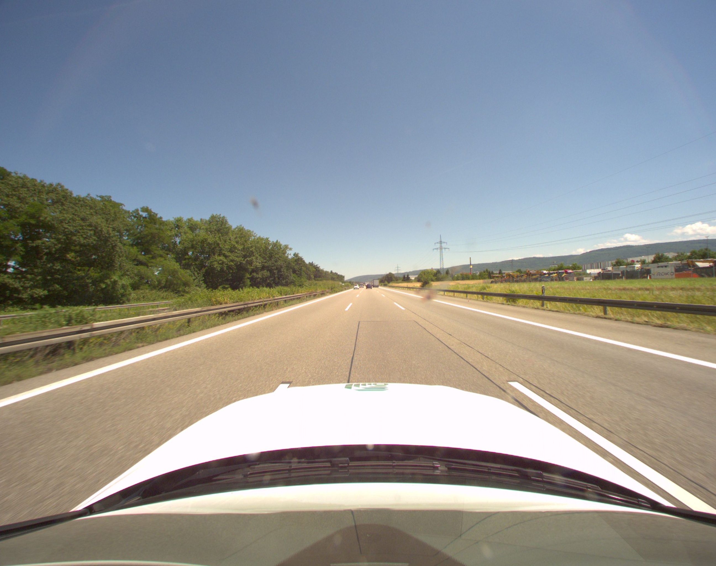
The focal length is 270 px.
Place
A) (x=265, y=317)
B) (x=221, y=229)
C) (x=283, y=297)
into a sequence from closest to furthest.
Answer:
(x=265, y=317) → (x=283, y=297) → (x=221, y=229)

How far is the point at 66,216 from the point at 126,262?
10631 millimetres

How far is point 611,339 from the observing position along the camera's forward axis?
7046 millimetres

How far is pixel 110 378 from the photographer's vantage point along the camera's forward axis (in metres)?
4.47

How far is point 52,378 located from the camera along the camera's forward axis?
4.53m

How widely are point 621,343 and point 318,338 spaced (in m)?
7.79

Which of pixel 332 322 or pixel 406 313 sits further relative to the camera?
pixel 406 313

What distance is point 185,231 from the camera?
63075 millimetres

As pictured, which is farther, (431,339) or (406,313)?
(406,313)

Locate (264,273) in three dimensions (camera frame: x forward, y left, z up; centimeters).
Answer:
(7857, 2892, 225)

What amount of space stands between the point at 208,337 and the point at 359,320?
5576 millimetres

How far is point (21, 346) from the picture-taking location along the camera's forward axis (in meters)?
4.91

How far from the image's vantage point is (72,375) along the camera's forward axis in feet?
15.4

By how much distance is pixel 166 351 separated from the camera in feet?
20.9

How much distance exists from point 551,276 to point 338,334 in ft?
264

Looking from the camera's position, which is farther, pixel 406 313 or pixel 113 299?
pixel 113 299

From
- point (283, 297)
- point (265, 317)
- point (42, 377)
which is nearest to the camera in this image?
point (42, 377)

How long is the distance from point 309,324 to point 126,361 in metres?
5.53

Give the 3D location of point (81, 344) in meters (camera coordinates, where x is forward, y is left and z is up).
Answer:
(6.39, 6.72, -1.48)

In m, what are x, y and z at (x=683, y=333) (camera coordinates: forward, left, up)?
(7.44, -8.90, -1.43)

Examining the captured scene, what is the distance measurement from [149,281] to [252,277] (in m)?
32.6

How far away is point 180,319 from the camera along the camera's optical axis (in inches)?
360

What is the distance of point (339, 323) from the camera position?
1056 cm
